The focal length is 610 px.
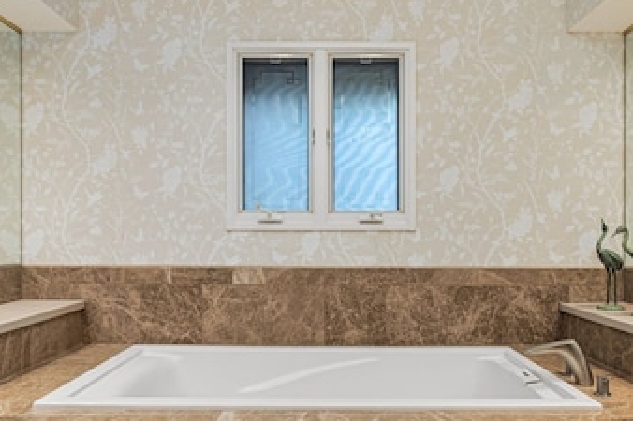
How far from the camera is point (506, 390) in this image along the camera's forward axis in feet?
7.67

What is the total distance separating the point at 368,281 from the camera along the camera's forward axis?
291 centimetres

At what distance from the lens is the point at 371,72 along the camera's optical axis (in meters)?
3.08

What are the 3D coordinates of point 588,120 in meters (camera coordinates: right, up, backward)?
(1.32, 0.42, -2.97)

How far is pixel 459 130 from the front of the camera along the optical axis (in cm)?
297

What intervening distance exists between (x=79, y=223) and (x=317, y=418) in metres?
1.76

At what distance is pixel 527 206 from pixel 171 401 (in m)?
1.94

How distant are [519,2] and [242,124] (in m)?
1.45

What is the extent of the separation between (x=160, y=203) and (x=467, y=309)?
5.18ft

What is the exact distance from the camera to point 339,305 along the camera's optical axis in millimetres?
2907

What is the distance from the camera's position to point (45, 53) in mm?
3042

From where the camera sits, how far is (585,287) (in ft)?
9.51

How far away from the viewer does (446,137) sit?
297cm

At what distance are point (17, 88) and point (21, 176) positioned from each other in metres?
0.42

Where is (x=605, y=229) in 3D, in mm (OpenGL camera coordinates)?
(1299, -91, -2713)

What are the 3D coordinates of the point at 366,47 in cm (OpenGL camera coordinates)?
(24, 77, -299)

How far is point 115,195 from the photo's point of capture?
9.79 feet

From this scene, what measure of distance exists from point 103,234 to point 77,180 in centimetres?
29
